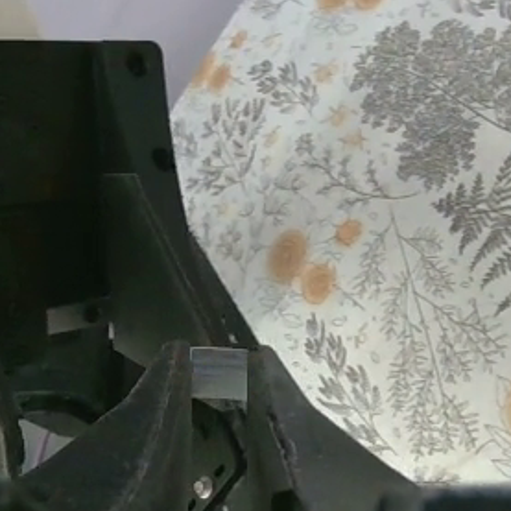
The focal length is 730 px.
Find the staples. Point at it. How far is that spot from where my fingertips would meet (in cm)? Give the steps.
Where the fingertips would meet: at (220, 360), depth ≈ 14.9 cm
Staples: at (218, 366), depth ≈ 14.4 cm
Forward = object depth - fingertip depth = 14.4 - 14.9 = -0.5 cm
Right of the fingertips ≈ 0.0 cm
Down from the fingertips ≈ 0.1 cm
Distance = sqrt(forward^2 + right^2 + down^2) = sqrt((-0.5)^2 + 0.0^2 + 0.1^2) = 0.5 cm
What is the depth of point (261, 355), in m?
0.133
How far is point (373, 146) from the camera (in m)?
0.473
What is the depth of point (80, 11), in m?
0.664
